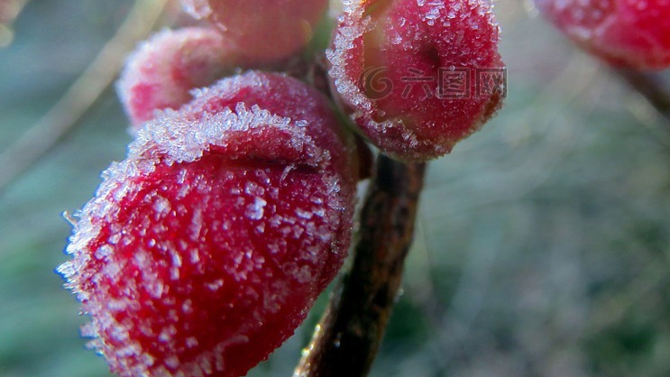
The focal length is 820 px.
How far off is the cluster of buds seen at (261, 131) from whoever took this picture, in cm? Answer in JSON.
Answer:
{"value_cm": 3.8}
Length of the reddish pink fruit seen at (213, 234), in cm? Answer in JSON.
Answer:
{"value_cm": 1.5}
Let's figure out how wide the reddish pink fruit seen at (213, 234) is. Give it in cm. Answer in JSON.
Answer:
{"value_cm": 1.0}
